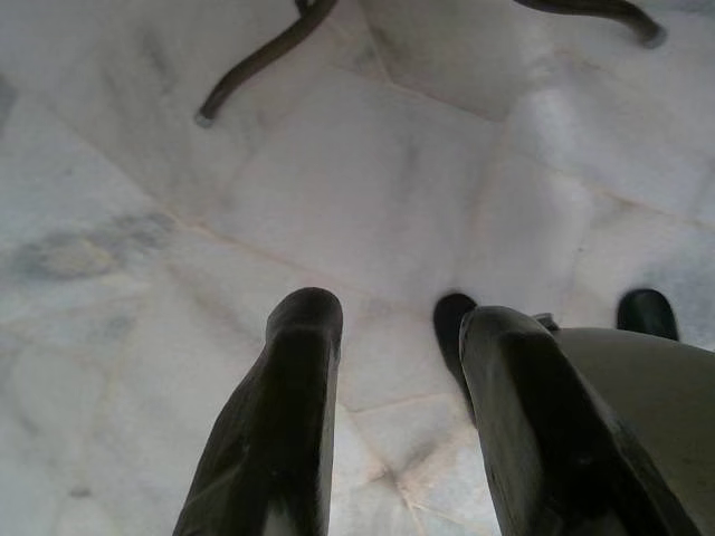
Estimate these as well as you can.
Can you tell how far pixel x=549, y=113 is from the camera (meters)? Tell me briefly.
From the lens, pixel x=549, y=113 is about 0.629 m away.
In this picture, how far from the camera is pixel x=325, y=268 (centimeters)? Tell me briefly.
Pixel x=325, y=268 appears at a camera distance of 65.1 cm.
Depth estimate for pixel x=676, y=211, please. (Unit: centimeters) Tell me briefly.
In camera coordinates, pixel x=676, y=211 has a depth of 60.9 cm.
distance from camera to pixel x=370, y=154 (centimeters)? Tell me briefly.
Pixel x=370, y=154 lies at roughly 64.9 cm from the camera.
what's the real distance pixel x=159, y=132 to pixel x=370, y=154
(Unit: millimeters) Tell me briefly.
Taking depth into account, pixel x=159, y=132 and pixel x=370, y=154 are 327 mm apart.
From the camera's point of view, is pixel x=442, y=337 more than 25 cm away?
Yep.
